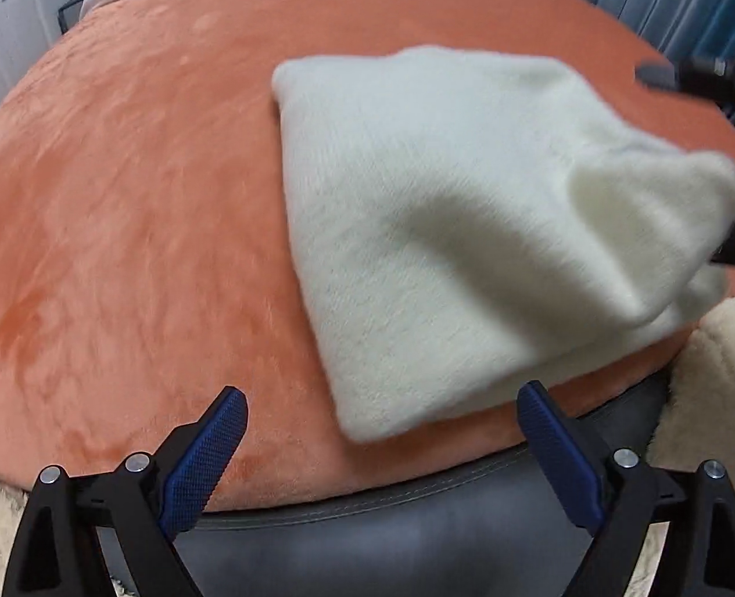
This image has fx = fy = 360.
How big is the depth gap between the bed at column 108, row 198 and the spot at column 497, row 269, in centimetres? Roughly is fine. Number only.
8
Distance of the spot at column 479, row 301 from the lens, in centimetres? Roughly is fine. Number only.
13
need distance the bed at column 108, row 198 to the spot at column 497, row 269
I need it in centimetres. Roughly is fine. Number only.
25
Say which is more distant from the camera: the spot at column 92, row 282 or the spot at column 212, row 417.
spot at column 92, row 282
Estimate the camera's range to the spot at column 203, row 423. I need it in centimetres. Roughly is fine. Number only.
9
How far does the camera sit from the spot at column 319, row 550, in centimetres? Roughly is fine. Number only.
12
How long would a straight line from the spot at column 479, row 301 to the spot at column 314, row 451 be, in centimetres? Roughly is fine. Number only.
9
